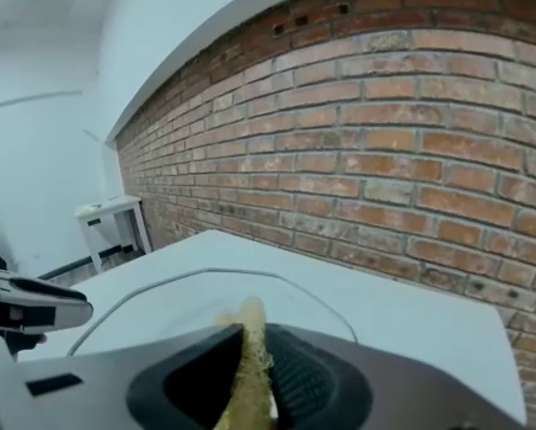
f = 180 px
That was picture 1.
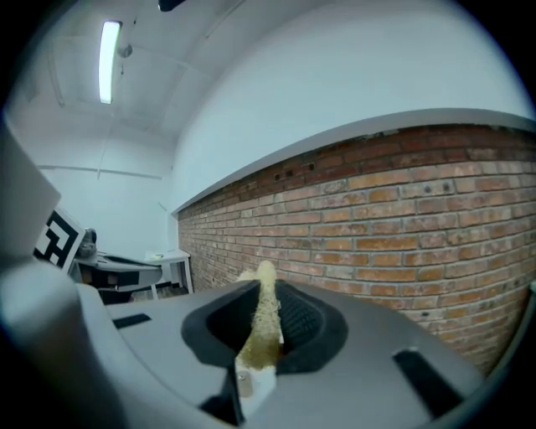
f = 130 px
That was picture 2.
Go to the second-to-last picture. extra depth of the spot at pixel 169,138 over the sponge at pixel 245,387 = 83.5 cm
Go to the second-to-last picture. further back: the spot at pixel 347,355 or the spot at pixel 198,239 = the spot at pixel 198,239
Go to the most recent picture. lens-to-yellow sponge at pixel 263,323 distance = 8.9 cm
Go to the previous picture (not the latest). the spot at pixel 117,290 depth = 30.0 cm
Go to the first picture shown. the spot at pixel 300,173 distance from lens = 51.6 cm
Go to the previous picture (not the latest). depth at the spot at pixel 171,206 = 108.2 cm
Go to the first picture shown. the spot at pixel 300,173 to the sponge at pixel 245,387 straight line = 49.7 cm
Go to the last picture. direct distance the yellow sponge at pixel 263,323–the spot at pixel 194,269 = 175.6 cm
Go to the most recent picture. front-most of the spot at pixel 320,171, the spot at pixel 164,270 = the spot at pixel 320,171
